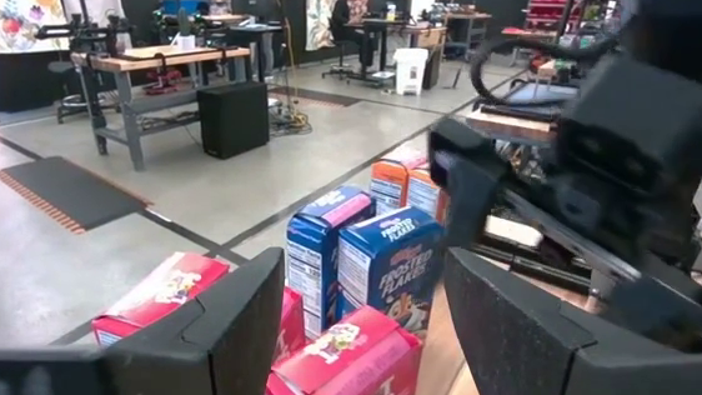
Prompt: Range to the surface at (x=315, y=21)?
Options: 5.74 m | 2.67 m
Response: 5.74 m

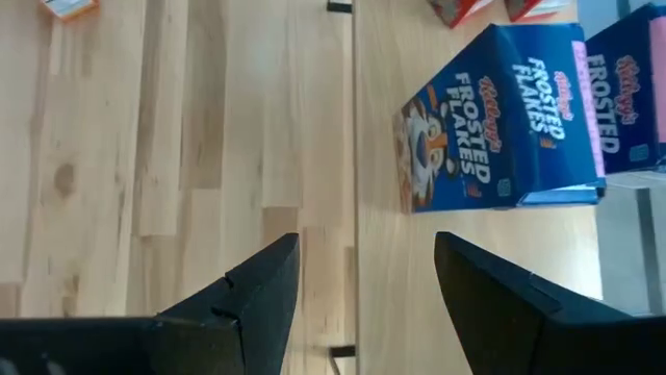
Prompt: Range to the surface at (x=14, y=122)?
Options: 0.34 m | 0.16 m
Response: 0.34 m

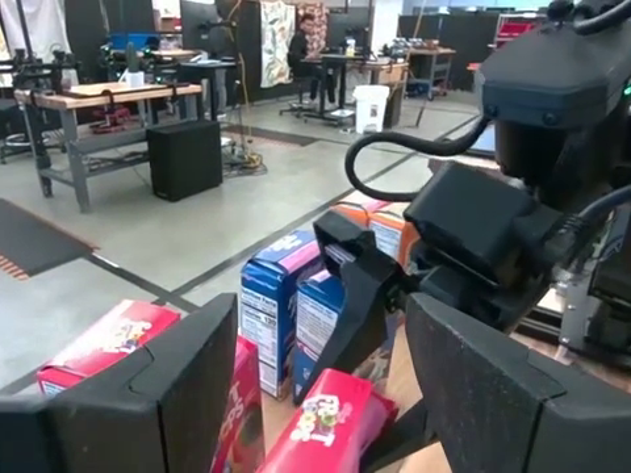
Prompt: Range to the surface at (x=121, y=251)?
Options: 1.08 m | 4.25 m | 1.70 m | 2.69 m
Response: 2.69 m

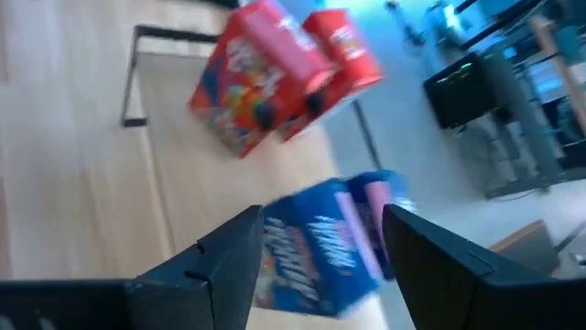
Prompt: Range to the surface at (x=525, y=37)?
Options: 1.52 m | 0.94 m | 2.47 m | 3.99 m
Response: 2.47 m

